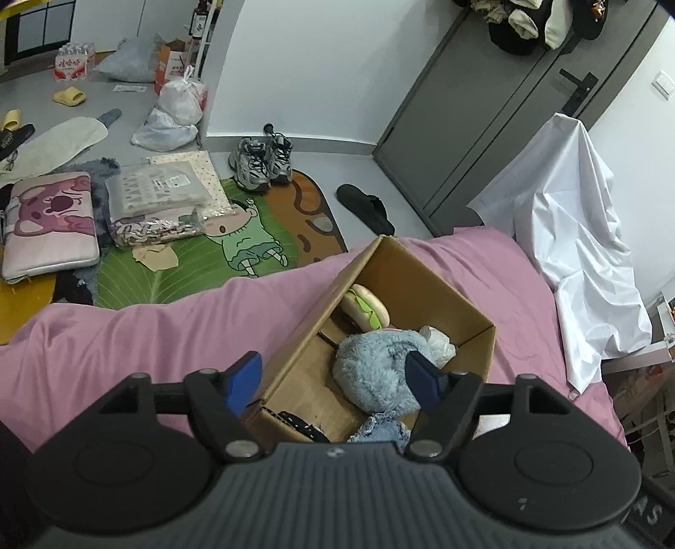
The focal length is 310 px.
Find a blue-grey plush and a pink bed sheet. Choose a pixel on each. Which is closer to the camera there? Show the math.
Blue-grey plush: at (369, 368), depth ≈ 23.8 cm
Pink bed sheet: at (71, 353), depth ≈ 18.2 cm
Comparison: 18.2 < 23.8
Closer to the camera: pink bed sheet
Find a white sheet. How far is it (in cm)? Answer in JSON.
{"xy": [552, 199], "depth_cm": 56.9}
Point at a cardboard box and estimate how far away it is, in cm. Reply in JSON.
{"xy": [298, 384], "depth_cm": 26.1}
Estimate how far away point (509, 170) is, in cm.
69.5
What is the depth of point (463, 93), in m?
1.065
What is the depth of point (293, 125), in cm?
118.0
